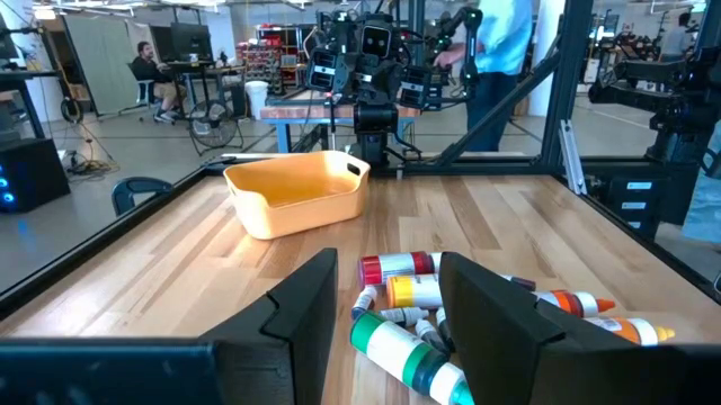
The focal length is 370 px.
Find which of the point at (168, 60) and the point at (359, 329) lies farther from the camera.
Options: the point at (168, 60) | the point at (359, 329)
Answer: the point at (168, 60)
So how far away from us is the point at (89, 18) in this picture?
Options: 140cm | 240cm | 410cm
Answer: 410cm
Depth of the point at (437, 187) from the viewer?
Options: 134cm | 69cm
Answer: 69cm
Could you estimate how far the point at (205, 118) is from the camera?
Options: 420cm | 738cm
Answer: 420cm
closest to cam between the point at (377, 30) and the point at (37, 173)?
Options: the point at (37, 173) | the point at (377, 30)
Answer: the point at (377, 30)
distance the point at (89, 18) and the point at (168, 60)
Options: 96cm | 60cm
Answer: 96cm
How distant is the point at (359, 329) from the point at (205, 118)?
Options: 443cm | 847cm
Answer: 443cm
